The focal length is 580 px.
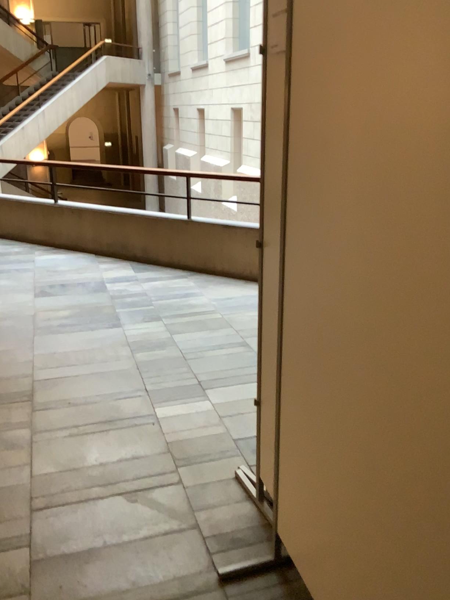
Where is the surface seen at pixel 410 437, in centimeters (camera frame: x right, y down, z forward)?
(35, 26, 111)

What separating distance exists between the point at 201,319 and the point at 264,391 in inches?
91.1

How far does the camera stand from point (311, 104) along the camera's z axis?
140cm

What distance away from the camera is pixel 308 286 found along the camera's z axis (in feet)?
4.97

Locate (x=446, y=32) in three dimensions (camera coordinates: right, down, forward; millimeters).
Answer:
(345, -416, 908)

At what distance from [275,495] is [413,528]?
86 centimetres

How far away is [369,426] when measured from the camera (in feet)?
4.17

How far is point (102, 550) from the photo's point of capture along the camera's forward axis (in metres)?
2.07

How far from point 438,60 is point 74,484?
212 centimetres

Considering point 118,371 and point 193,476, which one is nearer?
point 193,476

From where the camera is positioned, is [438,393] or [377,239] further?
[377,239]

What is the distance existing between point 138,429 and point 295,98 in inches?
73.1

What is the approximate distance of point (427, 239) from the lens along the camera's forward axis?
1.00 m

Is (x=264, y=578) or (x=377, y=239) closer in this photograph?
(x=377, y=239)

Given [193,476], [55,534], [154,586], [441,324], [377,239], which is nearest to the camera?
[441,324]

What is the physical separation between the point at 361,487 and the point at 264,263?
84 centimetres

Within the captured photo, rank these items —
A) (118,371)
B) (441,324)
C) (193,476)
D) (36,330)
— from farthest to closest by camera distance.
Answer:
1. (36,330)
2. (118,371)
3. (193,476)
4. (441,324)

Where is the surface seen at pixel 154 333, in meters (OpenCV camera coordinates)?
(-0.49, 0.23, 4.06)

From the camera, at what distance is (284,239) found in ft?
5.65

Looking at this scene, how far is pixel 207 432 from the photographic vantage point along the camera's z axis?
2.81 m

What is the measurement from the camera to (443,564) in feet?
3.42

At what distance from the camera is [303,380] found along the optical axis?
1.62 m

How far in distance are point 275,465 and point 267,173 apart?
95 cm
